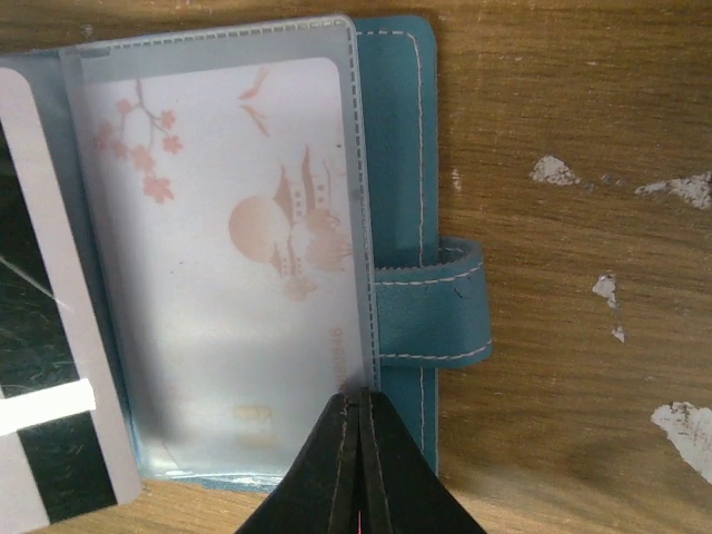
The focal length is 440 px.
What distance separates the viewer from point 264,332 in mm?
90

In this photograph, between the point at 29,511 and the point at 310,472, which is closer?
the point at 310,472

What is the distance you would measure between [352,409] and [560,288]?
4.9 centimetres

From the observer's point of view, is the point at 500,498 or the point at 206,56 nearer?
the point at 206,56

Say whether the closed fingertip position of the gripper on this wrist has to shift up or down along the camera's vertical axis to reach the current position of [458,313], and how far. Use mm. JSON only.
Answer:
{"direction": "up", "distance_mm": 25}

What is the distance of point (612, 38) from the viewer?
0.261 feet

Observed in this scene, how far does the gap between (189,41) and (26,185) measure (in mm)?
37

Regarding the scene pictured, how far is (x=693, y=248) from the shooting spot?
8.3cm

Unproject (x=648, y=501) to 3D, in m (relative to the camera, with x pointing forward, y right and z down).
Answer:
(0.093, 0.062, 0.050)

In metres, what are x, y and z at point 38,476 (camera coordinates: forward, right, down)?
(0.086, -0.063, 0.041)

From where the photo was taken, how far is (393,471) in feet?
0.20

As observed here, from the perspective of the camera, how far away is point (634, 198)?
83 millimetres

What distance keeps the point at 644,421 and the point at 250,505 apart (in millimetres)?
94

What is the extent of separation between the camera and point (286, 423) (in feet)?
0.32

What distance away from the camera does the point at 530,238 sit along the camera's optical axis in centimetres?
8.8

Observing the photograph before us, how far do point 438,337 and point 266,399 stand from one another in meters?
0.04

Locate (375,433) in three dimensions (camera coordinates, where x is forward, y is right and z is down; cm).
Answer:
(7.4, 0.3, 2.8)

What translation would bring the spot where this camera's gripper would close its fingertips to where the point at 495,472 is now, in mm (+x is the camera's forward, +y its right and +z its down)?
(2, 31, 13)

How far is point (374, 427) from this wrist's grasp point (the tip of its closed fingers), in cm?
2.1

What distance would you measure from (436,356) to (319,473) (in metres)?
0.03

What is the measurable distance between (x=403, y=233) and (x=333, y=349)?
2.7cm

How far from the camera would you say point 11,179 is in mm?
72

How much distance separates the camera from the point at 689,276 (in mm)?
84

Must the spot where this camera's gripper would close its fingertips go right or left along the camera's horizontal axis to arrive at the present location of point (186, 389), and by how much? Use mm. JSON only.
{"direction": "left", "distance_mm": 39}
